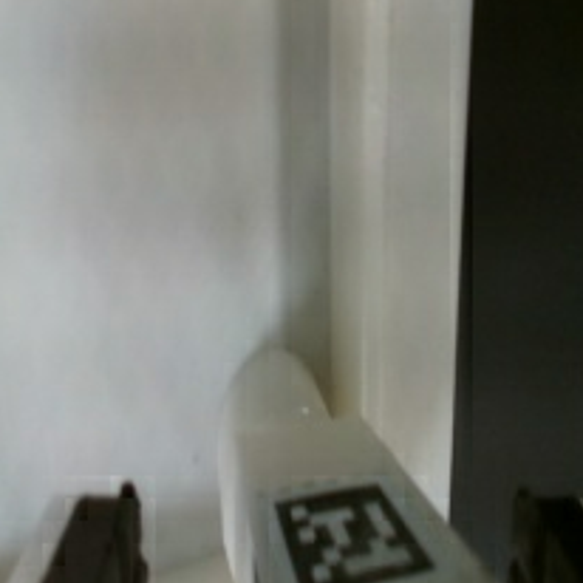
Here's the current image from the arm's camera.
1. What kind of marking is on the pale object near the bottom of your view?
a black-and-white square code marker
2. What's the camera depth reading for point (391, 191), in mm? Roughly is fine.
From the viewpoint of this photo, point (391, 191) is 110 millimetres away.
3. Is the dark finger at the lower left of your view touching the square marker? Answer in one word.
No
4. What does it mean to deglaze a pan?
loosening browned bits with liquid
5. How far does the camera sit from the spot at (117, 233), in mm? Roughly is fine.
Measured from the camera, the spot at (117, 233) is 121 millimetres away.
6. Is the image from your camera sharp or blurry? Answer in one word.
Blurry
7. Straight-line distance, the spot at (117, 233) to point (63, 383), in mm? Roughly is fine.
Measured point to point, the spot at (117, 233) and point (63, 383) are 28 millimetres apart.
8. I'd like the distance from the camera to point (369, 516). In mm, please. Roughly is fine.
In camera coordinates, point (369, 516) has a depth of 83 millimetres.
